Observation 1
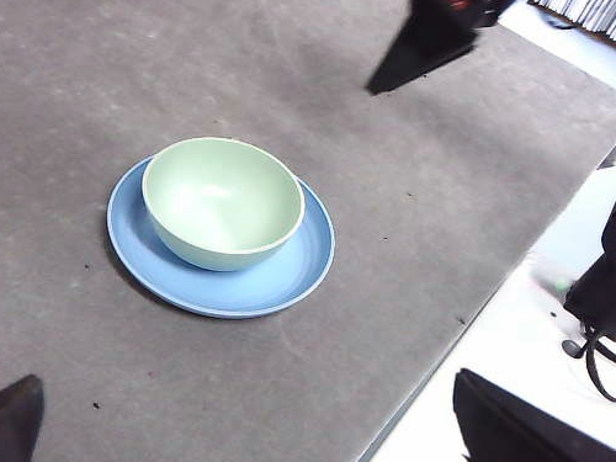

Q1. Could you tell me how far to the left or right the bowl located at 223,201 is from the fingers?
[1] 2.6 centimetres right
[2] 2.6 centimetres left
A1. 2

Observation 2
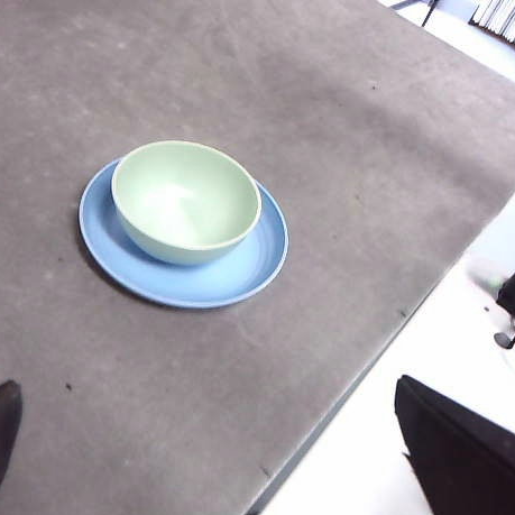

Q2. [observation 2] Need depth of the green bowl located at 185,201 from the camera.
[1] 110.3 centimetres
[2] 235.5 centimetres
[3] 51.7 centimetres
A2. 3

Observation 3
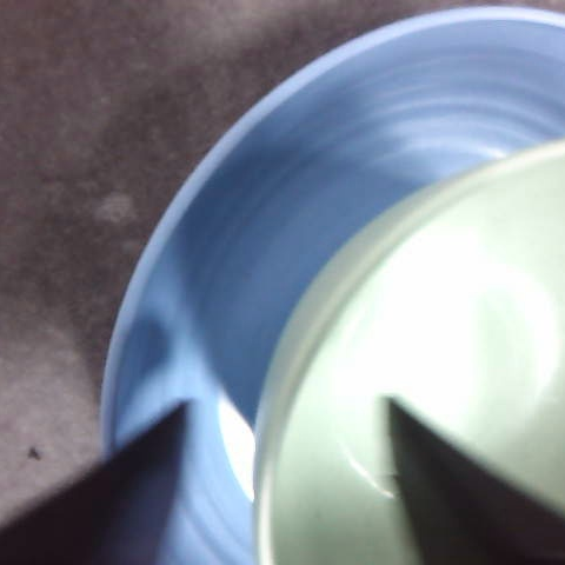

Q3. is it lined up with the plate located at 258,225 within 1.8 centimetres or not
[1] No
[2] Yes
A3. 1

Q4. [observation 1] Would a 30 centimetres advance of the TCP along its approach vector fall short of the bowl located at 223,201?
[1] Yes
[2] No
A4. 1

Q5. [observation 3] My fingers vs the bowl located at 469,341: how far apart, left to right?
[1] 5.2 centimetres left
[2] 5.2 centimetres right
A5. 2

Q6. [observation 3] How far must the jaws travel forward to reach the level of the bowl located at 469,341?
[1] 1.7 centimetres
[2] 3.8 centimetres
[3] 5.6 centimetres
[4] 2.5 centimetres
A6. 2

